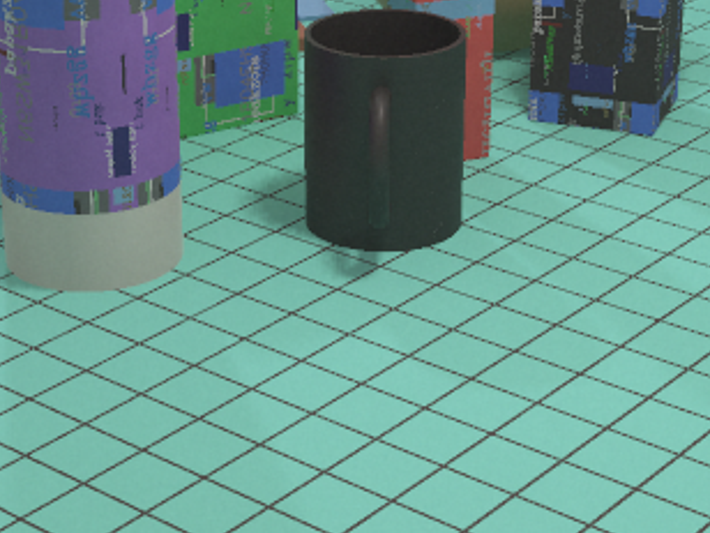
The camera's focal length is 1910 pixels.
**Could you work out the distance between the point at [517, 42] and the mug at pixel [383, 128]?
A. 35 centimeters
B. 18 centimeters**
A. 35 centimeters

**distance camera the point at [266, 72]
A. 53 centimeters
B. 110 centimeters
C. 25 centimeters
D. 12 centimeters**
B. 110 centimeters

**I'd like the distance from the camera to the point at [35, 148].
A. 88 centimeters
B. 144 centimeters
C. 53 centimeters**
A. 88 centimeters

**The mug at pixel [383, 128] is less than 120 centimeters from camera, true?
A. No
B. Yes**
B. Yes

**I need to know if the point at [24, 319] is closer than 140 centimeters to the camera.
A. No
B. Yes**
B. Yes

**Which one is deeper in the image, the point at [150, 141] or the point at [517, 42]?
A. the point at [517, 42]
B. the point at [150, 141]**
A. the point at [517, 42]

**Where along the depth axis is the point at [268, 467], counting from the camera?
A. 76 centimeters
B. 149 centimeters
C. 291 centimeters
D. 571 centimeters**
A. 76 centimeters

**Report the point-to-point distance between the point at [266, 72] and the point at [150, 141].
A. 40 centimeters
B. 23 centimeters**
B. 23 centimeters

